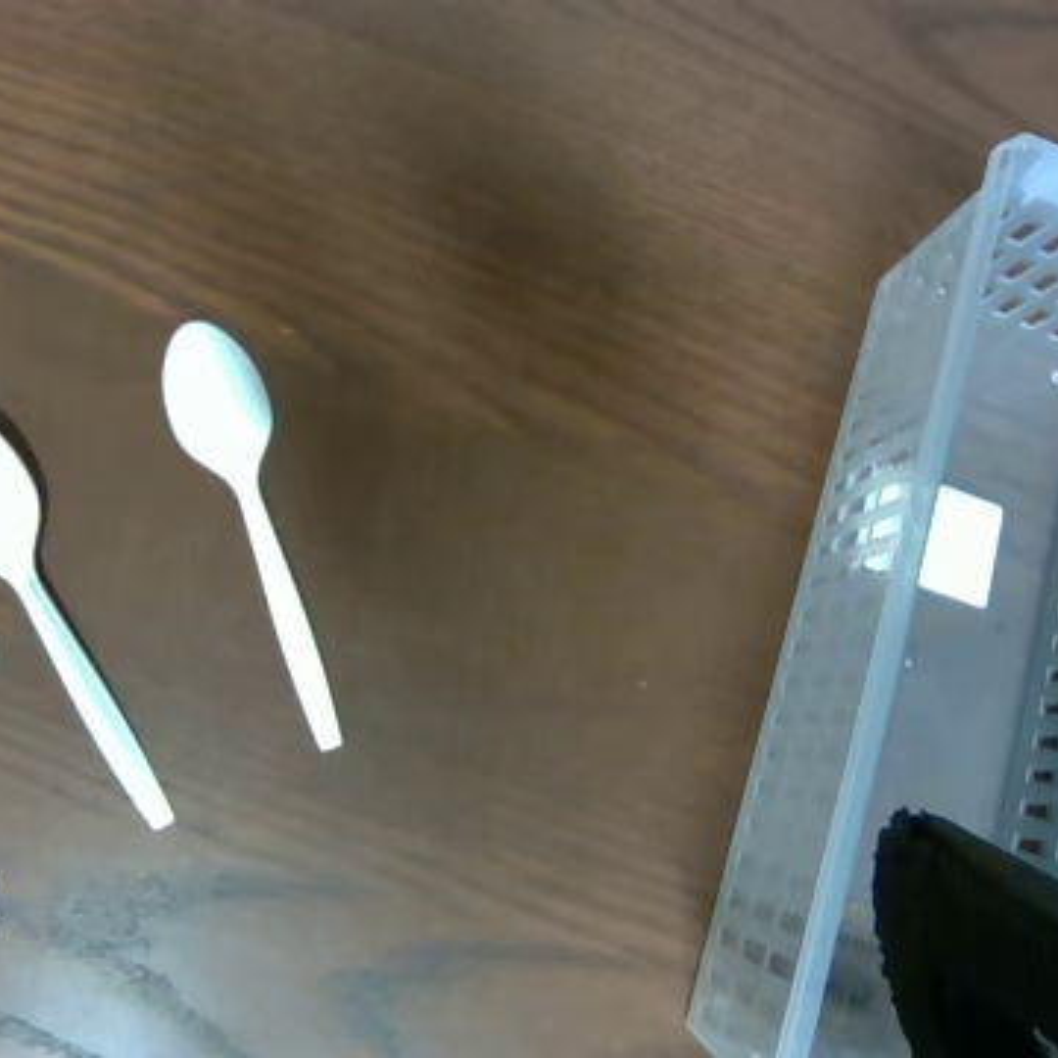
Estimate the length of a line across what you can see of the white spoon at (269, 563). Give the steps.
Actual span ≈ 16.8 cm
Opposite edges: (190, 323), (331, 747)
Span in pixels = √((331 − 190)² + (747 − 323)²) = 447 px
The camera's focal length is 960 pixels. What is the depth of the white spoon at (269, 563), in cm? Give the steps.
Depth = focal length × actual span ÷ span in pixels = 960 × 16.8 ÷ 447 = 36.1 cm
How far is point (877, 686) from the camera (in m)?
0.28
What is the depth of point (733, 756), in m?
0.36
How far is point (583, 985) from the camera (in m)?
0.34
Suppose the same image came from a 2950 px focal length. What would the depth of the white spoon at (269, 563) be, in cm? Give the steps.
Depth = focal length × actual span ÷ span in pixels = 2950 × 16.8 ÷ 447 = 110.9 cm
